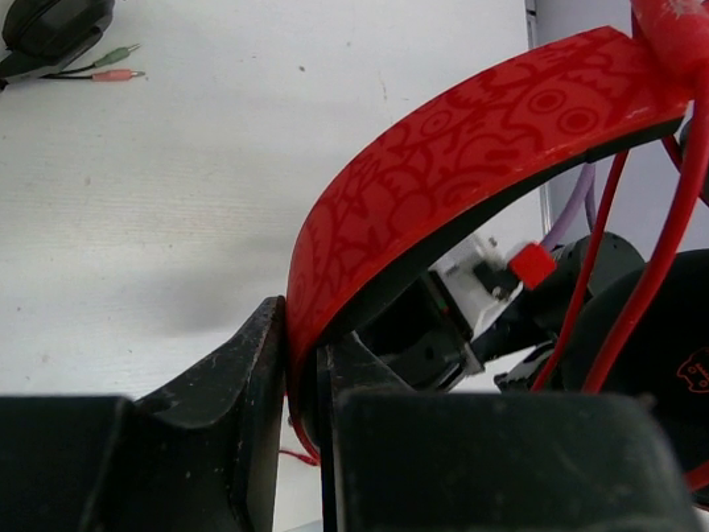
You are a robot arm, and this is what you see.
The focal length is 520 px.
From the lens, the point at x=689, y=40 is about 8.0 cm away.
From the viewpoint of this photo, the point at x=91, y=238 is 43.0 cm away.
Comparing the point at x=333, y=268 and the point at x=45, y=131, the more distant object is the point at x=45, y=131.
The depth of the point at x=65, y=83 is 42.0 cm.
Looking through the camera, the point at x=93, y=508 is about 3.2 cm away.
